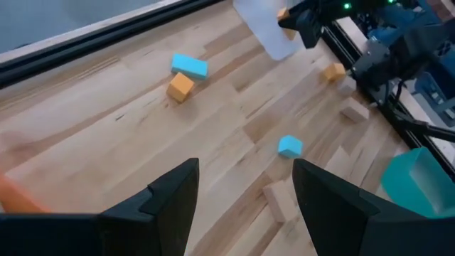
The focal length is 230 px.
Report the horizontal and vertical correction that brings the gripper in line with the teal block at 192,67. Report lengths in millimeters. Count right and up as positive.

[-75, 22]

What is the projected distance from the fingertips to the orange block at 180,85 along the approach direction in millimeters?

268

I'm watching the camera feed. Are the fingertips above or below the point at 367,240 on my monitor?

above

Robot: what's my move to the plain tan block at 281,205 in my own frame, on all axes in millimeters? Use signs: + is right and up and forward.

[74, -186, 211]

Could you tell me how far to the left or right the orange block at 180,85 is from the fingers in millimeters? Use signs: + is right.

-87

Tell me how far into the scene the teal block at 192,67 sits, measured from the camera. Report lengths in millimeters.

400

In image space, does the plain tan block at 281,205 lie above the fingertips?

no

